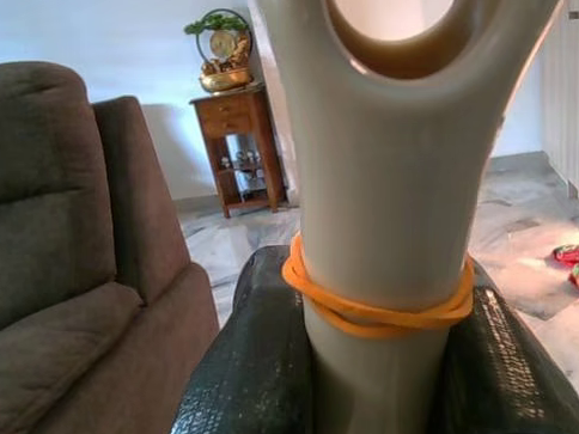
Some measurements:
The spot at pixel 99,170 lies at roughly 885 mm from the camera.
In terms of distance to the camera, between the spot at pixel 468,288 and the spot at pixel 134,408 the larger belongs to the spot at pixel 134,408.
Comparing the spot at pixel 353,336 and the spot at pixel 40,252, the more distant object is the spot at pixel 40,252.
